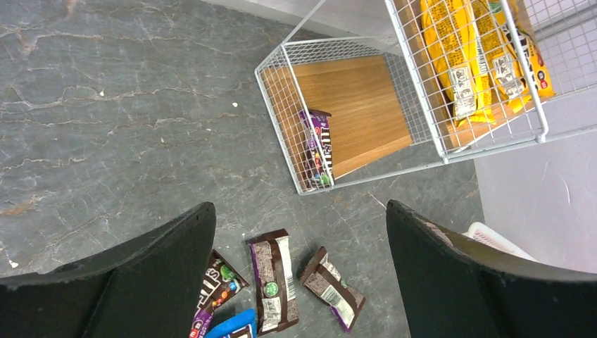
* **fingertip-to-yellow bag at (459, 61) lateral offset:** 132mm to the right
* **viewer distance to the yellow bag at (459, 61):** 250mm
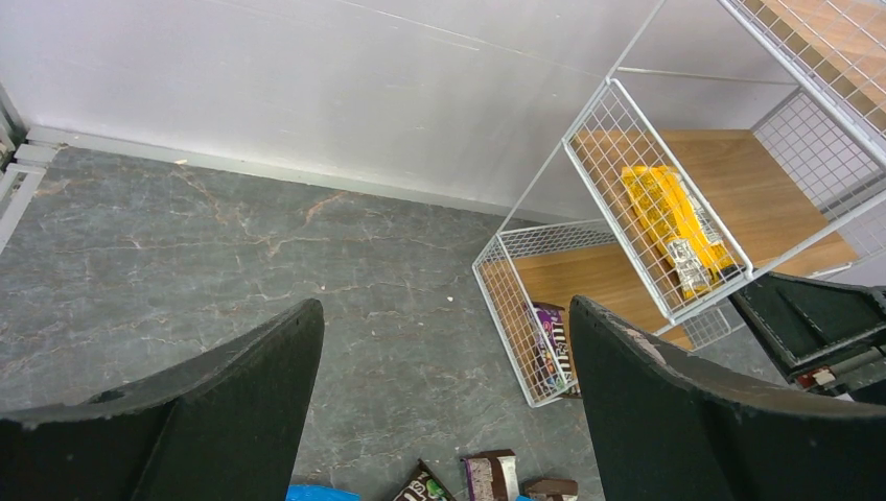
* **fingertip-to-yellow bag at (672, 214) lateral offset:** 185mm to the right
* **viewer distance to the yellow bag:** 368mm
